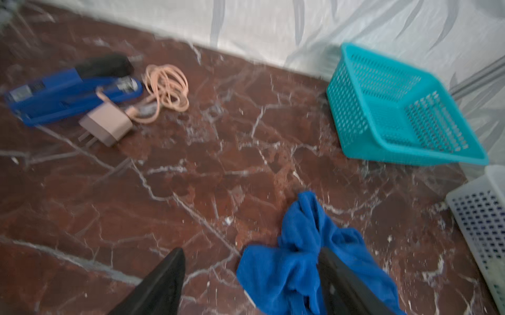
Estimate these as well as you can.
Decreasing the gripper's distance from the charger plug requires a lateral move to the left.
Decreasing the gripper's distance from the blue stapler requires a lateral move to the left.
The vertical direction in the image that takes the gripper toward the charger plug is up.
